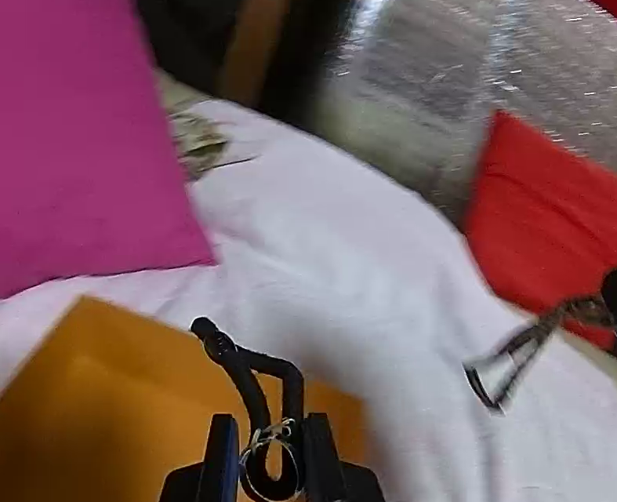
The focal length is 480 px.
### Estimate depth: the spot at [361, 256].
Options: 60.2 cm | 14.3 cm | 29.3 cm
60.2 cm

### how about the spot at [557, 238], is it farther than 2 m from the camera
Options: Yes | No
No

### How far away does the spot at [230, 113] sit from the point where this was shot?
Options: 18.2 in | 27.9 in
27.9 in

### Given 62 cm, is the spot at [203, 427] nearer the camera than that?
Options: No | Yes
Yes

